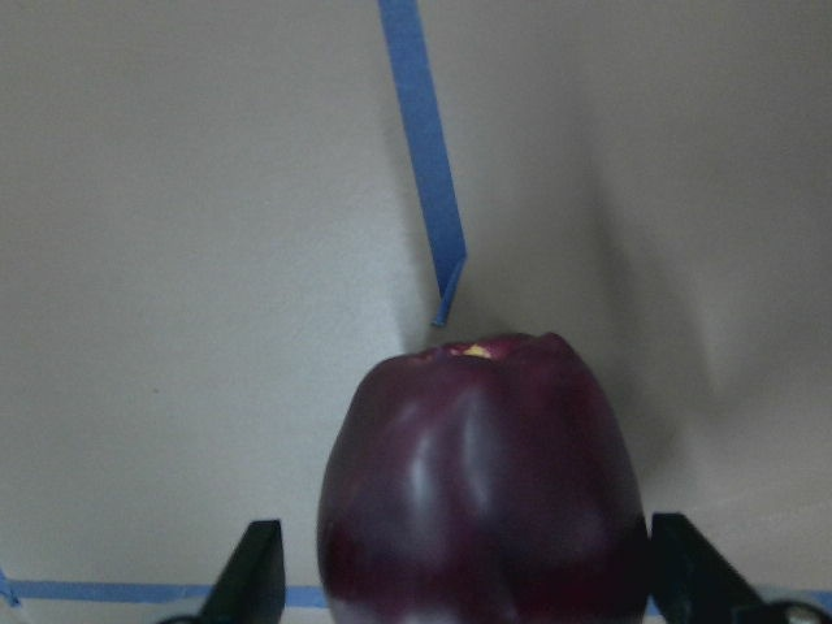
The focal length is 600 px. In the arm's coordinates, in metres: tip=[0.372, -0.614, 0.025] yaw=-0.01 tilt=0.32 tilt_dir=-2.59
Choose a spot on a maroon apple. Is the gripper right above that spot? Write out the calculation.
Maroon apple: at (481, 501)
Going straight down, the gripper lands at: (483, 475)
Offset right in the picture: about 0.010 m
Offset up in the picture: about 0.028 m, after correcting for the viewing angle (in raw pixels, the point is below the landing spot)
Picture right, in the arm's axes = (cos(yaw), sin(yaw)) = (cos(-0.01), sin(-0.01)) = (1.000, -0.010)
Picture up, in the arm's axes = (-sin(yaw), cos(yaw)) = (0.010, 1.000)
Move = offset right * picture right + offset up * picture up = 0.010 * (1.000, -0.010) + 0.028 * (0.010, 1.000) = (0.010, 0.028) m
New position = tip + move = (0.372, -0.614) + (0.010, 0.028) = (0.382, -0.586) m
Distance to move = sqrt(0.010^2 + 0.028^2) = 0.030 m
Lined up (within 0.02 m)? 0.030 >= 0.02, so no
